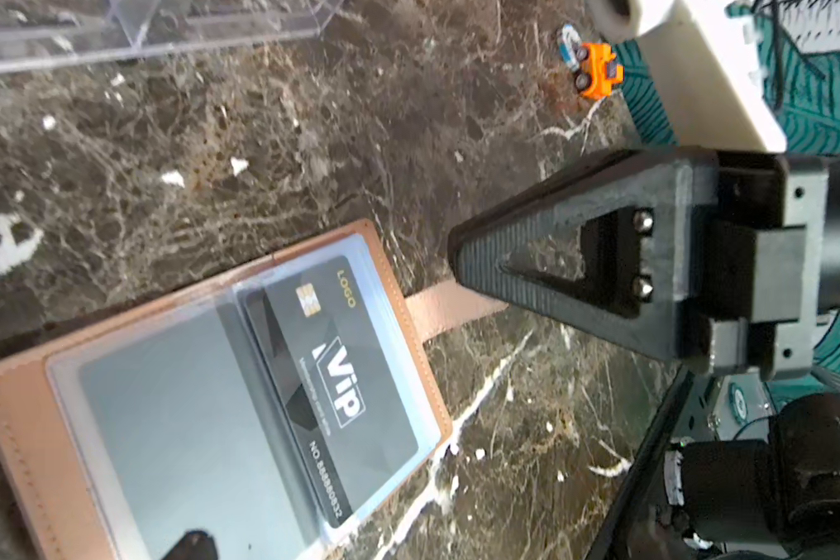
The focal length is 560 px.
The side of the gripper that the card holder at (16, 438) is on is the left.
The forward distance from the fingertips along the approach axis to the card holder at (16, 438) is 4.1 centimetres.
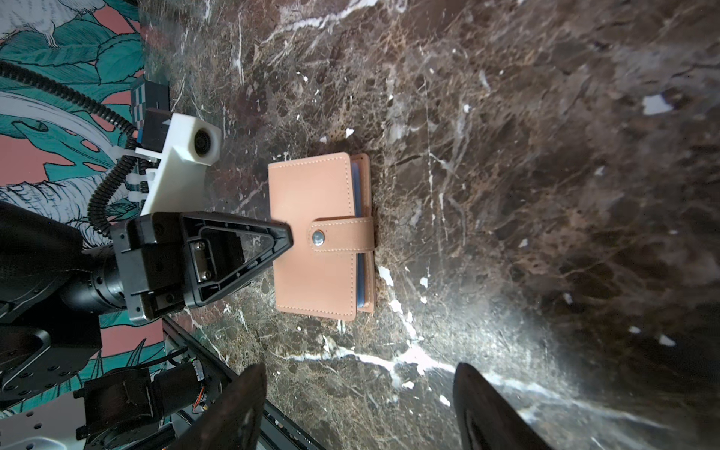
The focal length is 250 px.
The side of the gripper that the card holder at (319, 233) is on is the left.
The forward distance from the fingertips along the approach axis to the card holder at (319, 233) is 9.5 centimetres.
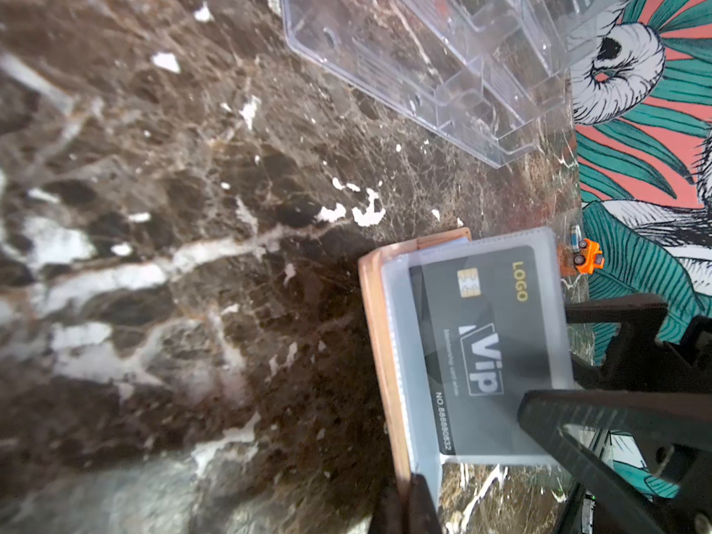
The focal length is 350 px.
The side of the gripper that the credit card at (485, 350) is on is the right.
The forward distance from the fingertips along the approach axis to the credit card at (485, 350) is 5.2 centimetres.
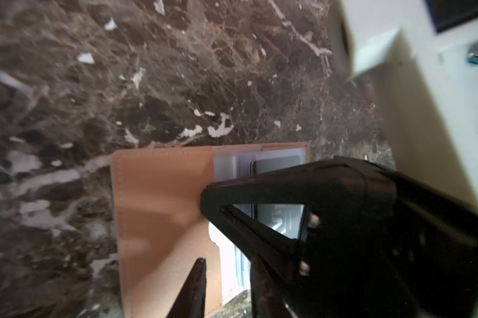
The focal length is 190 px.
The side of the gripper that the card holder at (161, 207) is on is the left.
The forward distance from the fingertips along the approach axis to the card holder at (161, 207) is 2.5 centimetres.
